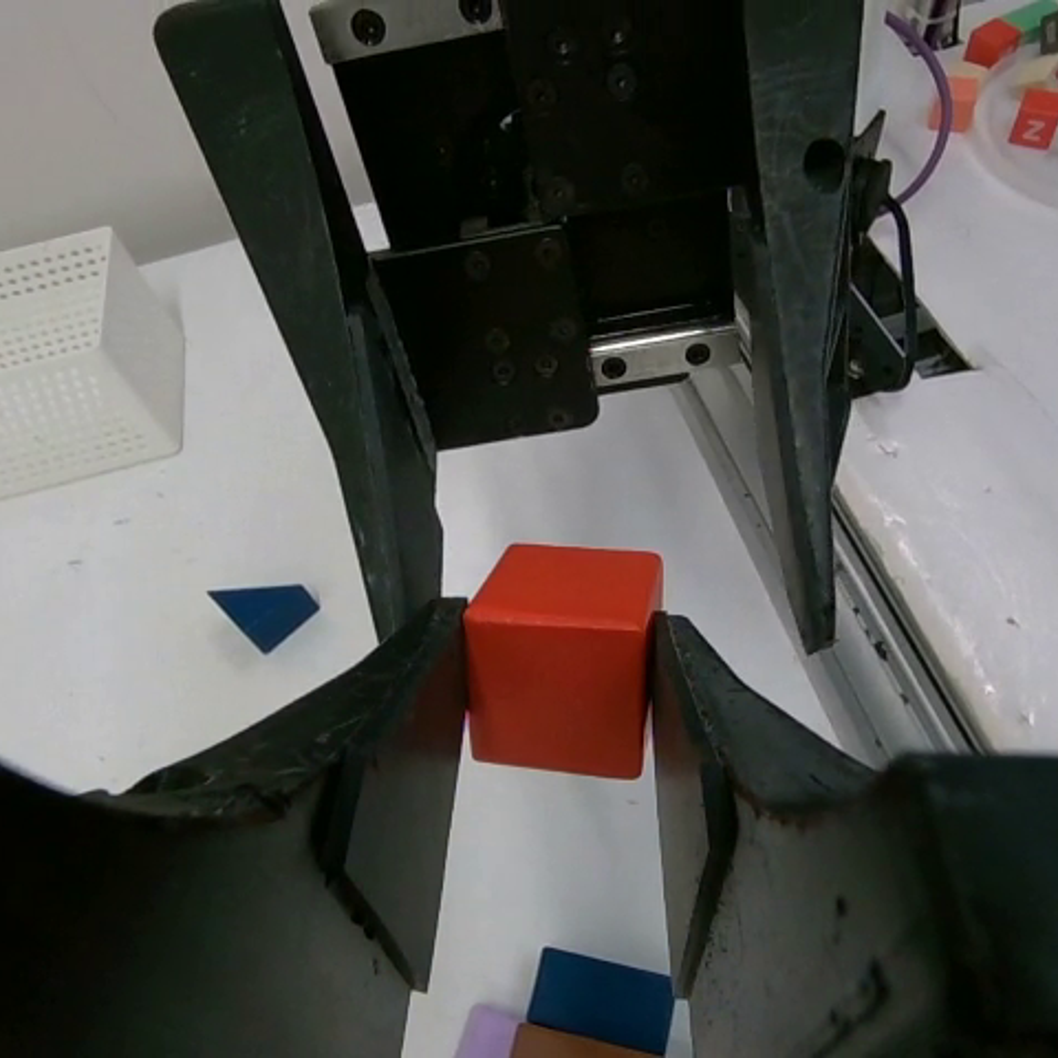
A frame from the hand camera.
Determine the physical width of the red block seen at [560, 616].
29mm
From the camera, how far is the red block seen at [560, 616]?
138mm
How far back from the lens is the blue block seen at [600, 1001]?
358mm
